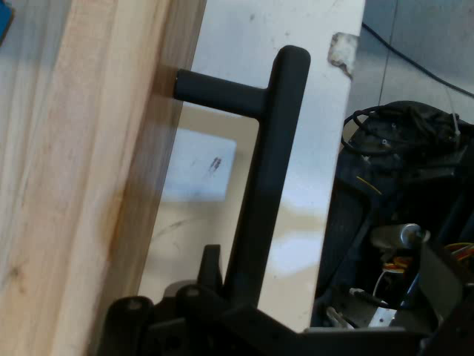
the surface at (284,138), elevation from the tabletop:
8.4 centimeters
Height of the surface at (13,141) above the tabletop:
0.0 centimeters
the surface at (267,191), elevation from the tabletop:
8.4 centimeters
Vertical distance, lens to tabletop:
25.9 centimeters
